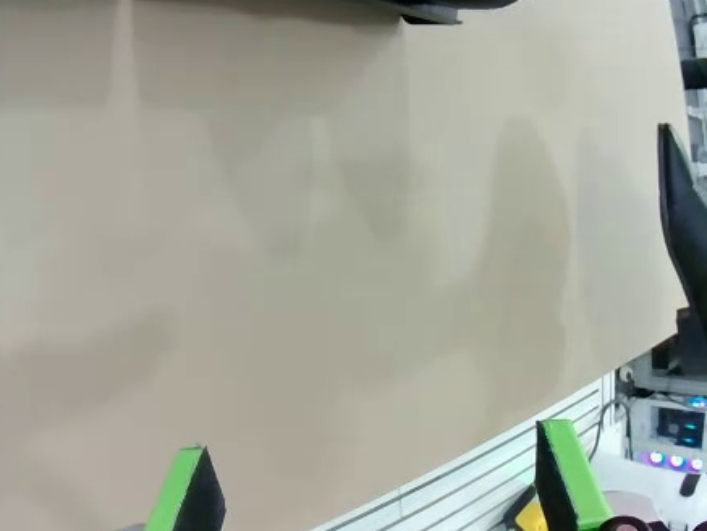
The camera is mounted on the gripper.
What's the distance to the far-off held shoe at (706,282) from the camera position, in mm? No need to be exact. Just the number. 508
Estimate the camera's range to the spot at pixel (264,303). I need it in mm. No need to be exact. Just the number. 374
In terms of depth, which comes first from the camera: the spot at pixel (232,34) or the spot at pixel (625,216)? spot at pixel (232,34)
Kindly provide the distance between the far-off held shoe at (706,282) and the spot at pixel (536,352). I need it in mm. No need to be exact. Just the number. 188
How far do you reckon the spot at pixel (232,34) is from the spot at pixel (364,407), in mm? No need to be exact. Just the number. 277
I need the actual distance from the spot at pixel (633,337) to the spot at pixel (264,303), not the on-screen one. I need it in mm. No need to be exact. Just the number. 556
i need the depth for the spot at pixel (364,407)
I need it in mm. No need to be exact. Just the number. 427
